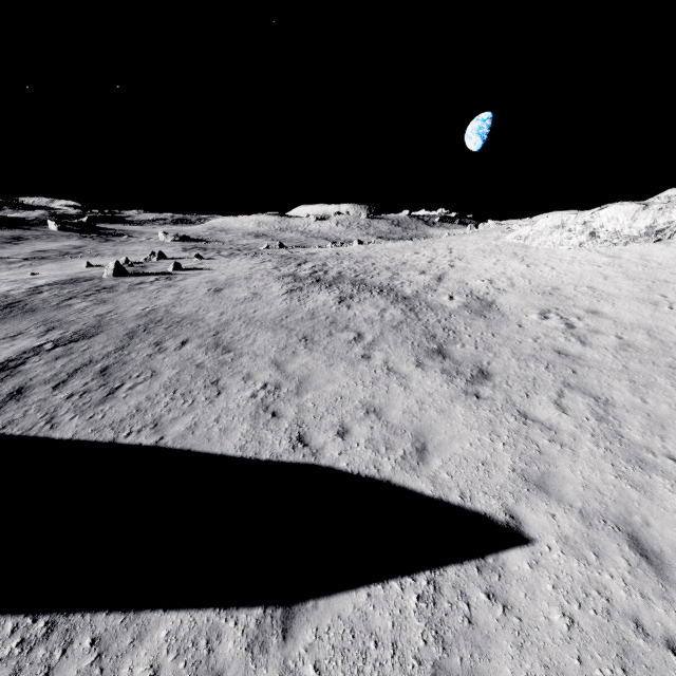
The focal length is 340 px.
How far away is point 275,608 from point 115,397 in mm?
7976

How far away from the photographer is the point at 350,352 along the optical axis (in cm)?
1262

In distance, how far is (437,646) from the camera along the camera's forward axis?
4652 mm

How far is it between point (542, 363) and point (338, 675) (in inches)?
395

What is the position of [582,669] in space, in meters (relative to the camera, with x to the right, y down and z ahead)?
(3.16, 4.28, 4.37)

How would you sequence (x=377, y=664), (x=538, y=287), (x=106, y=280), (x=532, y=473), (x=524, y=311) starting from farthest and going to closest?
(x=106, y=280) > (x=538, y=287) > (x=524, y=311) > (x=532, y=473) > (x=377, y=664)

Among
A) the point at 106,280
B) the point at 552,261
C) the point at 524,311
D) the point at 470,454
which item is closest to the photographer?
the point at 470,454

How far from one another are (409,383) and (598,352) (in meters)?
6.58

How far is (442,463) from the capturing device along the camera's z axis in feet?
25.1

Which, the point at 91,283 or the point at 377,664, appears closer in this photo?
the point at 377,664

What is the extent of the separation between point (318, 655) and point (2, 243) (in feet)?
291

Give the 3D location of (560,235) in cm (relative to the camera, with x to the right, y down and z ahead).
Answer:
(1547, -716, 2352)

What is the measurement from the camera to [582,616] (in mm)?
4887

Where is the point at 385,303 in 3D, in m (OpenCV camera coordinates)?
(2.42, -1.77, 17.42)

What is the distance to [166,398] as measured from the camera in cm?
1013

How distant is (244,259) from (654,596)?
3752 cm

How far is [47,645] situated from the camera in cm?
482

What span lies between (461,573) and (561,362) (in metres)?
8.18

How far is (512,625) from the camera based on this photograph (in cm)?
483

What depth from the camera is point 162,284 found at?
71.6 feet

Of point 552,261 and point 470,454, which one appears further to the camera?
point 552,261

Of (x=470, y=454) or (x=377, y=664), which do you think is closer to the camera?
(x=377, y=664)

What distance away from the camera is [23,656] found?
4723mm
